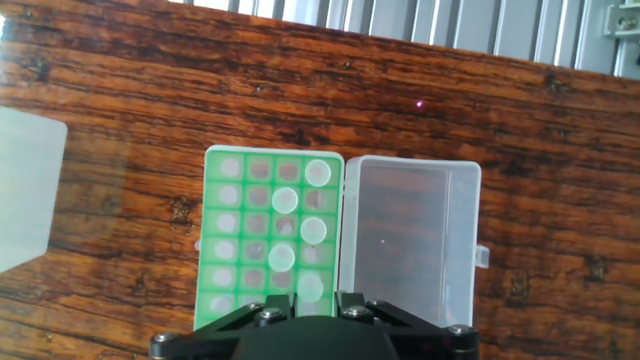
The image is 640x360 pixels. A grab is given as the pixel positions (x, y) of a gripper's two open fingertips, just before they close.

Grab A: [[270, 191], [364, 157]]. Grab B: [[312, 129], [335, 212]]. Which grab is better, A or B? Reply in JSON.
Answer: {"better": "B", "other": "blocked"}

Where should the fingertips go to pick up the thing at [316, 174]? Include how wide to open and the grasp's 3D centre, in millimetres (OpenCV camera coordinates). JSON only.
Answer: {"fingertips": [[287, 174], [348, 170]], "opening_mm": 37, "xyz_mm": [-3, -2, 273]}

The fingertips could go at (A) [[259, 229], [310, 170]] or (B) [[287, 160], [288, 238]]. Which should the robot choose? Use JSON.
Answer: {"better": "B", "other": "blocked"}

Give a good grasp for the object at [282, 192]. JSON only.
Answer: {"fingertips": [[254, 197], [317, 204]]}

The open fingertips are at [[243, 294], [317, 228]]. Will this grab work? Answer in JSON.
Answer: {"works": false, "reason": "blocked"}

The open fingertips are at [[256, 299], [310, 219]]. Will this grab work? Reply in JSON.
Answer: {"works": false, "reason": "blocked"}

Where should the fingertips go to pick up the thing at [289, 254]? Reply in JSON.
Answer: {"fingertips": [[245, 247], [317, 269]]}

